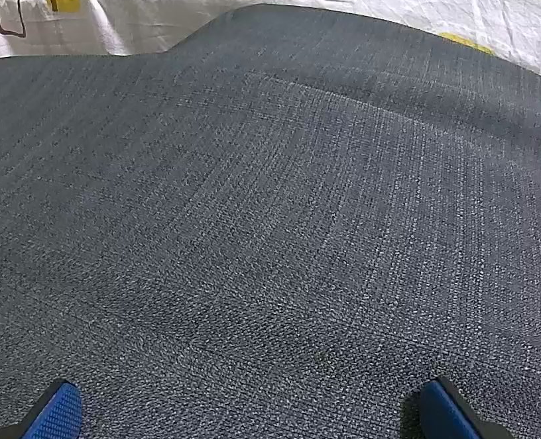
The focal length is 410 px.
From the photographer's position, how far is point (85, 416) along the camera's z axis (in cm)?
9.9

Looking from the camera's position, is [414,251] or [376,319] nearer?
[376,319]

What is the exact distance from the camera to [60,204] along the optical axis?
156mm

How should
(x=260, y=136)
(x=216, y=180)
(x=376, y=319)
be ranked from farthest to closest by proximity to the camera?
1. (x=260, y=136)
2. (x=216, y=180)
3. (x=376, y=319)

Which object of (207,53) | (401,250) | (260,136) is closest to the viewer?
(401,250)

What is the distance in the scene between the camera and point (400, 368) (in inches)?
4.49

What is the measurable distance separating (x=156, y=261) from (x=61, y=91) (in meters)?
0.157

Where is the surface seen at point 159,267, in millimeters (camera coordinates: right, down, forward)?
(-38, 16, 136)

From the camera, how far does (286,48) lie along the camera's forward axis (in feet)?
0.961

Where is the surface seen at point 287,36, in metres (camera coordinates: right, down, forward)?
(0.015, -0.152, 0.315)

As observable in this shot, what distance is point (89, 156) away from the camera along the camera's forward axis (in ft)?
0.582

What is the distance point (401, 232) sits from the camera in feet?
0.498

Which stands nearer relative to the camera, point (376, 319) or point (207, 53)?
point (376, 319)

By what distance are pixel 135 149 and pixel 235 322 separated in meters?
0.101

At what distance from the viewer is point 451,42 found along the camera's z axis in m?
0.345

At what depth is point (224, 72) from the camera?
23.4 cm

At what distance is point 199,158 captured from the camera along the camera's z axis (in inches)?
6.94

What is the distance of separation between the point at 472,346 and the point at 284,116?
13.8 cm

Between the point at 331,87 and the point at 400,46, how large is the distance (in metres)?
0.125

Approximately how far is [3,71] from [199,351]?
0.928 feet

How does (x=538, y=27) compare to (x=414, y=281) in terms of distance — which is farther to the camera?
(x=538, y=27)

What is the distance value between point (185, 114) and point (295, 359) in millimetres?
138

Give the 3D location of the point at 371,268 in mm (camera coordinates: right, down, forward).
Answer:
(35, 17, 139)
